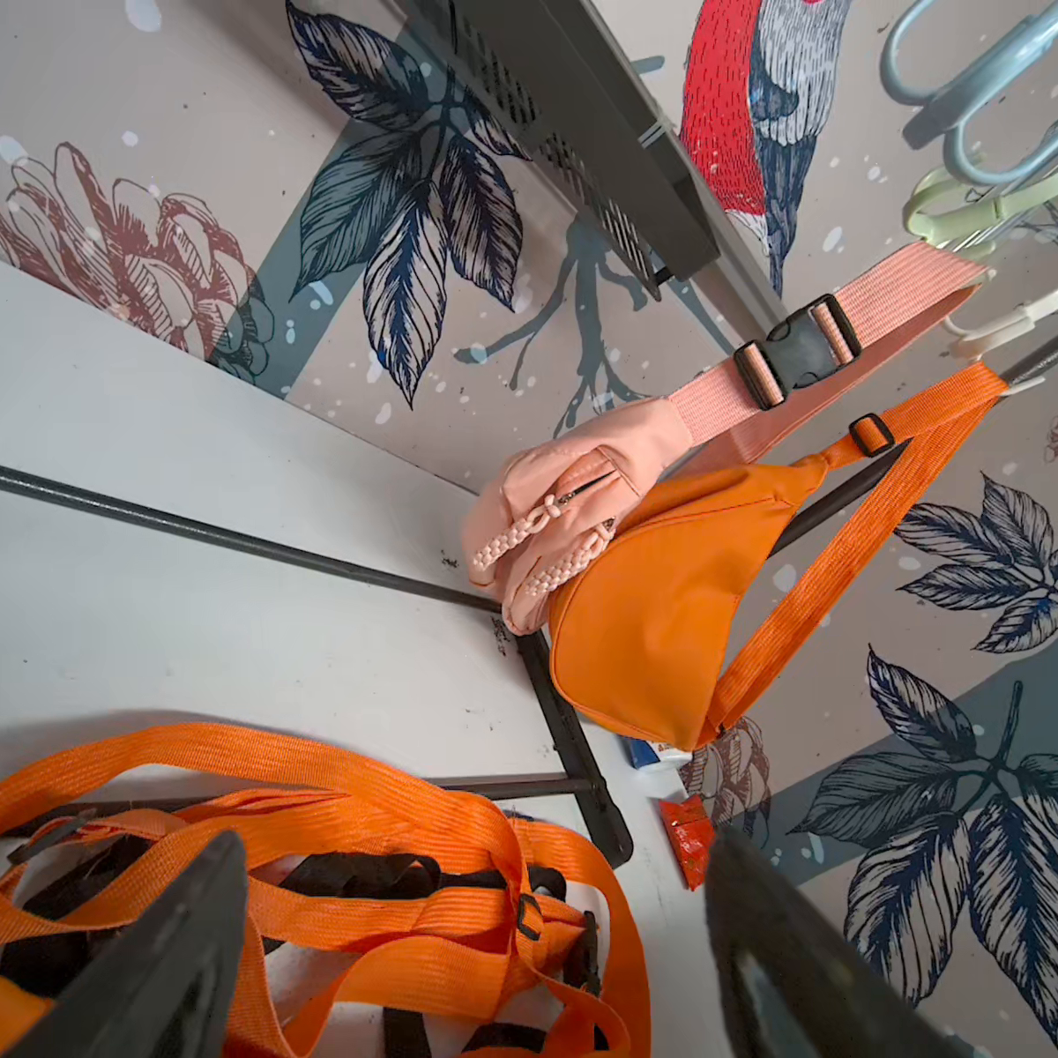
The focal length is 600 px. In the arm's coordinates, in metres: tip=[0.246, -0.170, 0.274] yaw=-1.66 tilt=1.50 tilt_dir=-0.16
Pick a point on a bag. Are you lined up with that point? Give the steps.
Bag: at (455, 949)
Where the gripper would land if lowered vertically: below the picture
Gap right in the picture ~ 0.195 m
Gap up in the picture ~ 0.114 m
Picture right, in the arm's axes = (cos(yaw), sin(yaw)) = (cos(-1.66), sin(-1.66)) = (-0.089, -0.996)
Picture up, in the arm's axes = (-sin(yaw), cos(yaw)) = (0.996, -0.089)
Move = gap right * picture right + gap up * picture up = 0.195 * (-0.089, -0.996) + 0.114 * (0.996, -0.089) = (0.096, -0.204) m
Goal = tip + move = (0.246, -0.170) + (0.096, -0.204) = (0.342, -0.374) m
Distance to move = sqrt(0.096**2 + (-0.204)**2) = 0.225 m
Lined up (within 0.02 m)? 0.225 >= 0.02, so no
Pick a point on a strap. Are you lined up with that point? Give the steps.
Strap: at (890, 295)
Where the gripper would land if lowered vertically: below the picture
Gap right in the picture ~ 0.188 m
Gap up in the picture ~ 0.324 m
Picture right, in the arm's axes = (cos(yaw), sin(yaw)) = (cos(-1.66), sin(-1.66)) = (-0.089, -0.996)
Picture up, in the arm's axes = (-sin(yaw), cos(yaw)) = (0.996, -0.089)
Move = gap right * picture right + gap up * picture up = 0.188 * (-0.089, -0.996) + 0.324 * (0.996, -0.089) = (0.306, -0.216) m
Goal = tip + move = (0.246, -0.170) + (0.306, -0.216) = (0.552, -0.386) m
Distance to move = sqrt(0.306**2 + (-0.216)**2) = 0.375 m
Lined up (within 0.02 m)? 0.375 >= 0.02, so no
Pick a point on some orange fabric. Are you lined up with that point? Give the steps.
Orange fabric: at (644, 619)
Where the gripper would land if lowered vertically: below the picture
Gap right in the picture ~ 0.266 m
Gap up in the picture ~ 0.317 m
Picture right, in the arm's axes = (cos(yaw), sin(yaw)) = (cos(-1.66), sin(-1.66)) = (-0.089, -0.996)
Picture up, in the arm's axes = (-sin(yaw), cos(yaw)) = (0.996, -0.089)
Move = gap right * picture right + gap up * picture up = 0.266 * (-0.089, -0.996) + 0.317 * (0.996, -0.089) = (0.292, -0.293) m
Goal = tip + move = (0.246, -0.170) + (0.292, -0.293) = (0.538, -0.463) m
Distance to move = sqrt(0.292**2 + (-0.293)**2) = 0.414 m
Lined up (within 0.02 m)? 0.414 >= 0.02, so no
